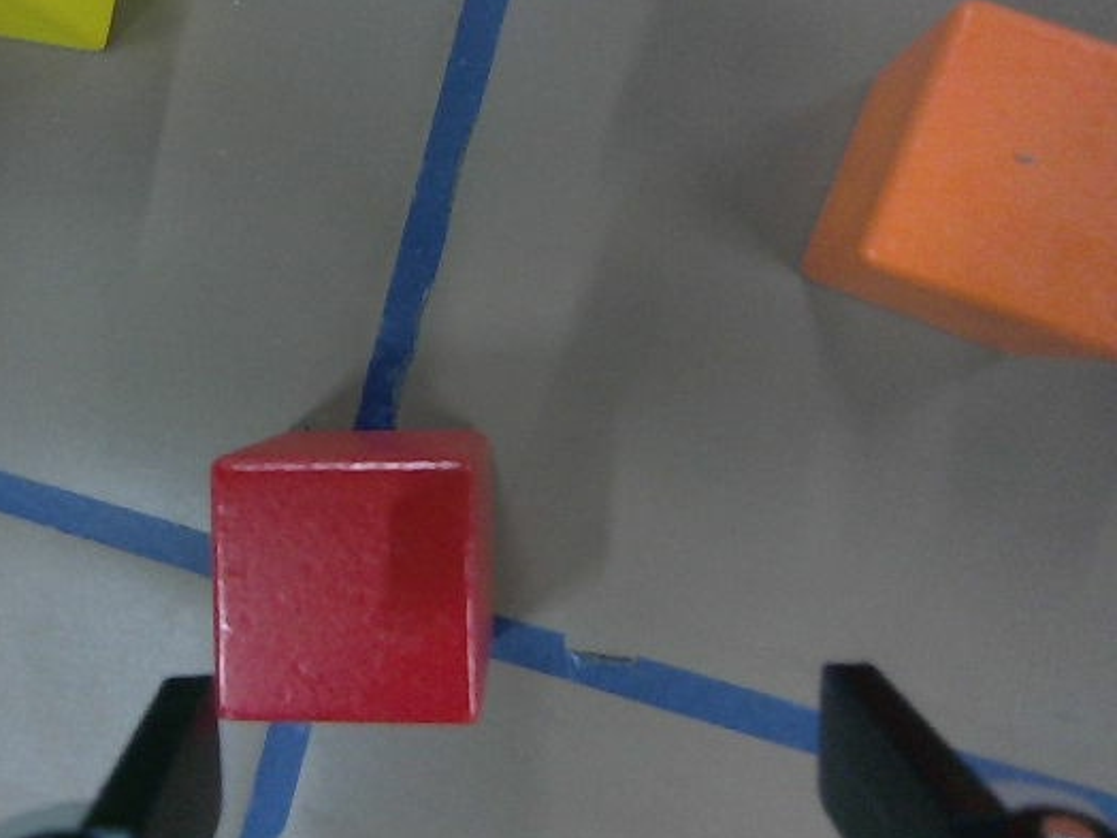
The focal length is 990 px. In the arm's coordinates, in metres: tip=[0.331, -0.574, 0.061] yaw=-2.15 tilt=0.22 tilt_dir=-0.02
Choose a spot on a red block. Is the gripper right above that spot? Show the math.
Red block: at (352, 536)
Where the gripper would land: (527, 609)
Gap right in the image: about -0.030 m
Gap up in the image: about 0.024 m
Image right, in the arm's axes = (cos(yaw), sin(yaw)) = (cos(-2.15), sin(-2.15)) = (-0.547, -0.837)
Image up, in the arm's axes = (-sin(yaw), cos(yaw)) = (0.837, -0.547)
Move = gap right * image right + gap up * image up = -0.030 * (-0.547, -0.837) + 0.024 * (0.837, -0.547) = (0.036, 0.012) m
Target = tip + move = (0.331, -0.574) + (0.036, 0.012) = (0.367, -0.562) m
Length of the move = sqrt(0.036^2 + 0.012^2) = 0.038 m
Lined up (within 0.02 m)? 0.038 >= 0.02, so no
